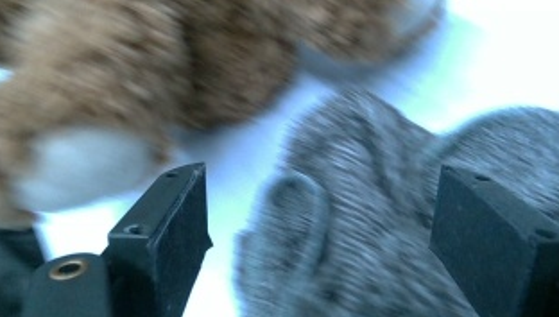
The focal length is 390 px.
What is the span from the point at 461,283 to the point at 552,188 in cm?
10.2

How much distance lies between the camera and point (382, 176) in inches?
6.86

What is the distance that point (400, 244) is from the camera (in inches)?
6.16

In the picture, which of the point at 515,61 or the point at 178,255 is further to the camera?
the point at 515,61

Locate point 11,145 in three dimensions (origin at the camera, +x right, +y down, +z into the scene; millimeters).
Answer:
(-106, -5, 153)

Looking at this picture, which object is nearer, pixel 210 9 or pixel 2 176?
pixel 2 176

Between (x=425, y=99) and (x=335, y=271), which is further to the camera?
(x=425, y=99)

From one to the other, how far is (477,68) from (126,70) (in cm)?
17.4

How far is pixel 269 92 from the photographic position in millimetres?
218

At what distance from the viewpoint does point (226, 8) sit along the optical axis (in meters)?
0.190

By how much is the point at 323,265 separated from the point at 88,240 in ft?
0.409

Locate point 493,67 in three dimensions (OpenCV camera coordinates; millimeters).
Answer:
(113, -48, 203)

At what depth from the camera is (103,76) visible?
15.8cm

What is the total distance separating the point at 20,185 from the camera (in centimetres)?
15.9

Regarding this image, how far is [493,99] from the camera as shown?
19.3 centimetres

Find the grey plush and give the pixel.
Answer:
[387,242]

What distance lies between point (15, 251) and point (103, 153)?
20.4cm

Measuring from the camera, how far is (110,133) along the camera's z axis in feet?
0.534
